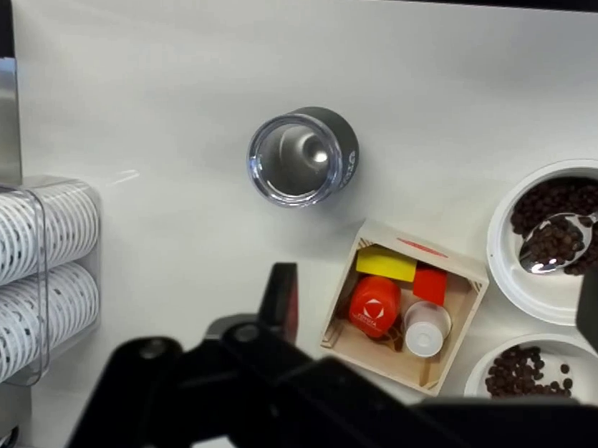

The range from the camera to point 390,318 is 51 cm.
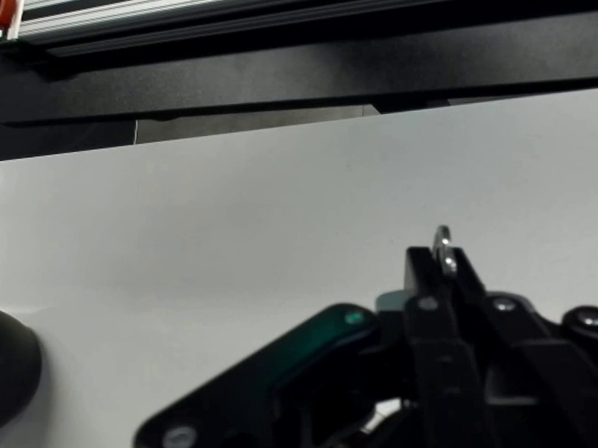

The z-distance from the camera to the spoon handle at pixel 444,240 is 17 cm.
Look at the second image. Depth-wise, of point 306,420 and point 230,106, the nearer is point 306,420.
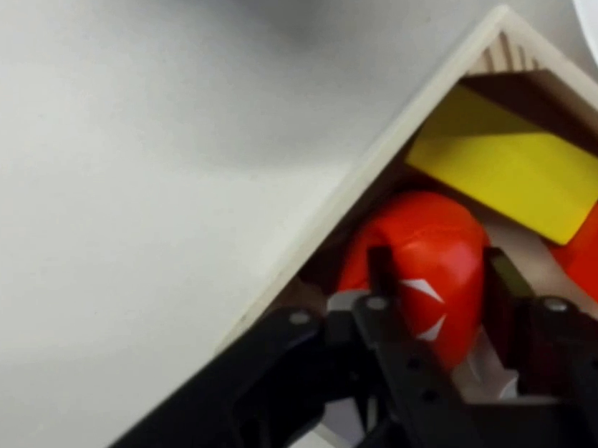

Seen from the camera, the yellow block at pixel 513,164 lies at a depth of 16 cm.
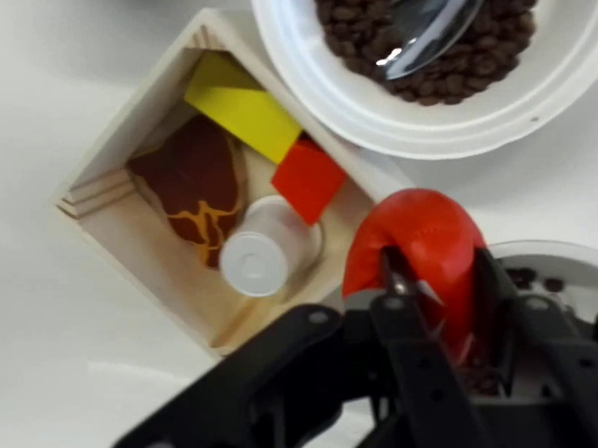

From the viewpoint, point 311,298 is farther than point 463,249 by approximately 12 cm.
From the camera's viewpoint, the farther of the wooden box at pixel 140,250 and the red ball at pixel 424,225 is the wooden box.
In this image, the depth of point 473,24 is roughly 23 cm.
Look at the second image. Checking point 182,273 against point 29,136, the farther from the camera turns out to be point 29,136.
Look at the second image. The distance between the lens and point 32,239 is 40 cm.
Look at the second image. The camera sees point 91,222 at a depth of 37 cm.
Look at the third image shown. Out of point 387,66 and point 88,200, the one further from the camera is point 88,200.
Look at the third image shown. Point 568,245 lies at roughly 17 cm from the camera.
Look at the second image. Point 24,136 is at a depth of 196 cm.
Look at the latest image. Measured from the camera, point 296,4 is 23 cm away.
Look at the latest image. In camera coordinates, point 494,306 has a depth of 13 cm.
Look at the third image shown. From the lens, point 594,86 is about 13 cm away.
